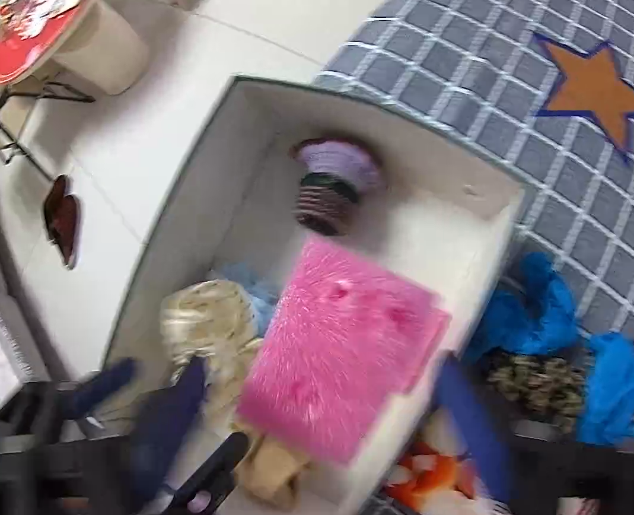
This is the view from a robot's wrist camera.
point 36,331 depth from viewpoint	109 centimeters.
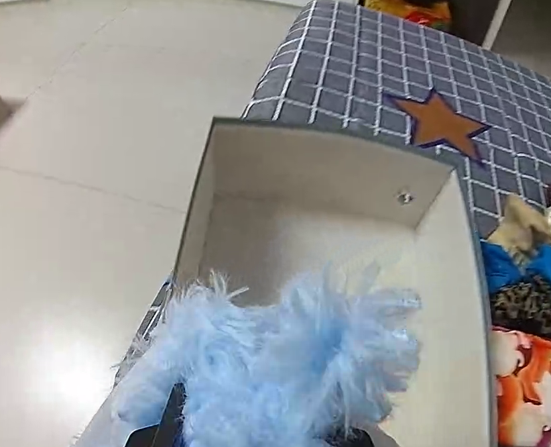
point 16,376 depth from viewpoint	78 centimeters.
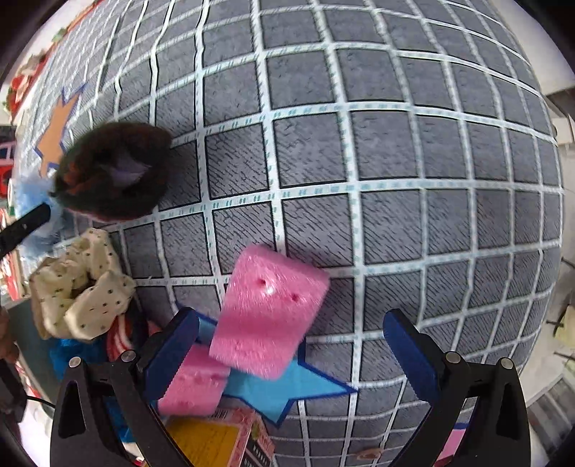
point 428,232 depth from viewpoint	10 centimeters.
